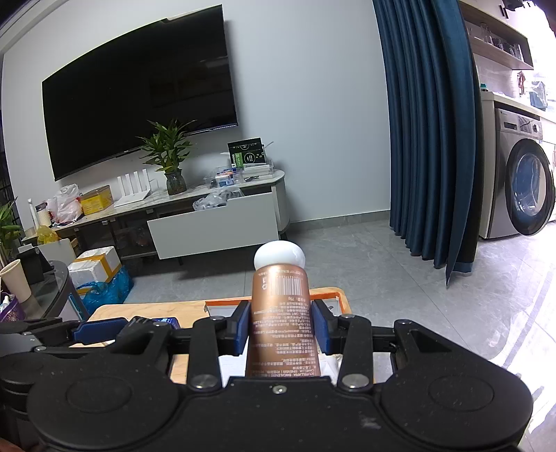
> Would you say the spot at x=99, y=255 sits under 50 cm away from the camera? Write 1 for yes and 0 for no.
0
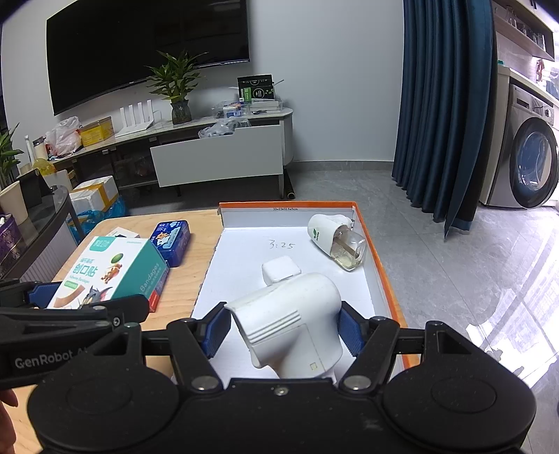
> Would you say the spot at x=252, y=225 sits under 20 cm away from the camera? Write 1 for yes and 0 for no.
0
